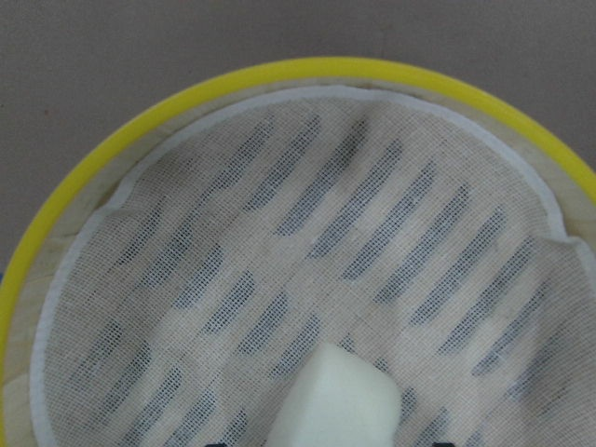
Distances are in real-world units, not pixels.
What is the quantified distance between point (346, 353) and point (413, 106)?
0.097 meters

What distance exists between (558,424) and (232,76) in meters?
0.173

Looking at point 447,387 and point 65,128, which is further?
point 65,128

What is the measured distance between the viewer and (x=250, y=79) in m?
0.139

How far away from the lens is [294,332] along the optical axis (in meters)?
0.174

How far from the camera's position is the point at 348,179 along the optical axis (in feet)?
0.560

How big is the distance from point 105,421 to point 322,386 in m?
0.087

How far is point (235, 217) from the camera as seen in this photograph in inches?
6.80

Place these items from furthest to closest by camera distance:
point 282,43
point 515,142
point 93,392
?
1. point 282,43
2. point 93,392
3. point 515,142

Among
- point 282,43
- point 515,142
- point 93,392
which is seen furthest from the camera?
point 282,43

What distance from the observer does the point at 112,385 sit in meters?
0.169

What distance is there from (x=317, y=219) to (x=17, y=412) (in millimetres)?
130

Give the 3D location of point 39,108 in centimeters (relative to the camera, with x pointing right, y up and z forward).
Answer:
(-11.7, 5.3, 19.5)

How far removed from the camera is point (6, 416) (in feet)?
0.499

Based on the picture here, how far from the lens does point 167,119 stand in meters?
0.145

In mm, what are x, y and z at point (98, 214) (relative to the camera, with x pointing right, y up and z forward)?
(-74, 4, 160)

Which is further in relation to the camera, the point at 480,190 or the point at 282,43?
the point at 282,43

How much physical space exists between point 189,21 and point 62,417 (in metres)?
0.170

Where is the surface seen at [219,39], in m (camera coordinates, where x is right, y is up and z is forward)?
(-0.035, 0.082, 0.190)

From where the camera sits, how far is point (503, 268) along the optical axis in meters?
0.170

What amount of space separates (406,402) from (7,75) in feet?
0.738

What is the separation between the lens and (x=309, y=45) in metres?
0.189
